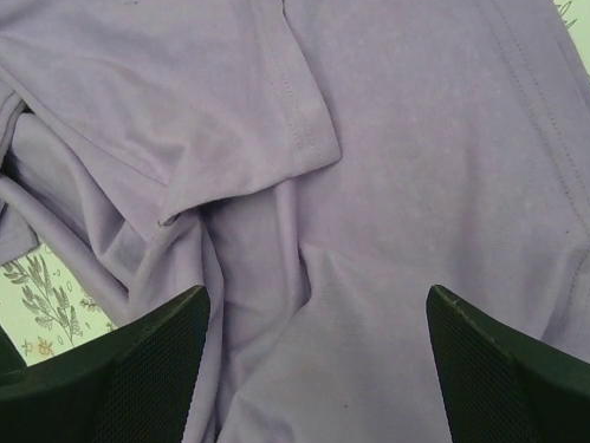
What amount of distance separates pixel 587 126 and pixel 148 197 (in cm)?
21.9

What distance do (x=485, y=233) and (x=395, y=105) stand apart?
0.07 metres

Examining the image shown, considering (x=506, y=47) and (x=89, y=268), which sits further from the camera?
(x=89, y=268)

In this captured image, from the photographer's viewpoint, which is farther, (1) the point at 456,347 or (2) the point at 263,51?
(2) the point at 263,51

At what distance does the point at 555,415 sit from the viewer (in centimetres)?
6.6

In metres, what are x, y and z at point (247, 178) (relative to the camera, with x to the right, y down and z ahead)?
(-0.025, -0.023, 0.253)

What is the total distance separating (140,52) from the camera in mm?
288

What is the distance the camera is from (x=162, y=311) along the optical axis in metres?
0.12

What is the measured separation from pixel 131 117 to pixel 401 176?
6.65 inches

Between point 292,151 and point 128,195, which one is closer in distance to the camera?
point 292,151

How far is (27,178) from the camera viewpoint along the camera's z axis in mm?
307

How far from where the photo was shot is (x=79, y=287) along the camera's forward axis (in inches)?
11.98

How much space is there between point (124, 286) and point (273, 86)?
137 mm

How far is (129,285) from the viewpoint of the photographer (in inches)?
9.90

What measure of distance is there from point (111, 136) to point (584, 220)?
253 millimetres

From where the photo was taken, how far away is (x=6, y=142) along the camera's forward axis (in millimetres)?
291

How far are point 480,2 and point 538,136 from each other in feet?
0.22

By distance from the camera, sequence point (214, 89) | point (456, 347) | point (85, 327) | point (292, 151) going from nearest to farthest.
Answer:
point (456, 347) < point (292, 151) < point (214, 89) < point (85, 327)

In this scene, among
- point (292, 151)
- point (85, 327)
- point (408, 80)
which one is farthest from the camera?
point (85, 327)

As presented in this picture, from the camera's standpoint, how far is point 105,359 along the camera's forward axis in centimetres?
8.8

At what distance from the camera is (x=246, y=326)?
251mm

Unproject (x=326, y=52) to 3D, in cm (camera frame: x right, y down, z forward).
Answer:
(1.6, -8.5, 23.7)

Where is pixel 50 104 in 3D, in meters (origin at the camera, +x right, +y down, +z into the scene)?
(-0.145, -0.069, 0.285)
